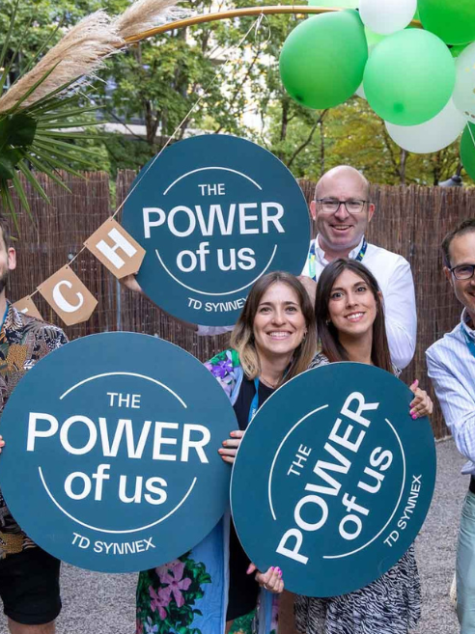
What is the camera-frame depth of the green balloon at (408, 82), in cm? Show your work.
Edges: (409, 27), (409, 125)
Physical size across the line of sight ≈ 31.7 cm
Size in the image = 125 − 27 = 98 px
Focal length ≈ 750 px
Distance = focal length × physical size / size in the image = 750 × 31.7 / 98 = 242.6 cm
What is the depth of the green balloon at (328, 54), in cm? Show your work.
Edges: (323, 13), (323, 109)
Physical size across the line of sight ≈ 32.4 cm
Size in the image = 109 − 13 = 96 px
Distance = focal length × physical size / size in the image = 750 × 32.4 / 96 = 253.1 cm
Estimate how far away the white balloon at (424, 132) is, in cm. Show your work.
Edges: (394, 142), (465, 118)
Physical size across the line of sight ≈ 29.0 cm
Size in the image = √((465 − 394)² + (142 − 118)²) = 75 px
Distance = focal length × physical size / size in the image = 750 × 29.0 / 75 = 290.0 cm
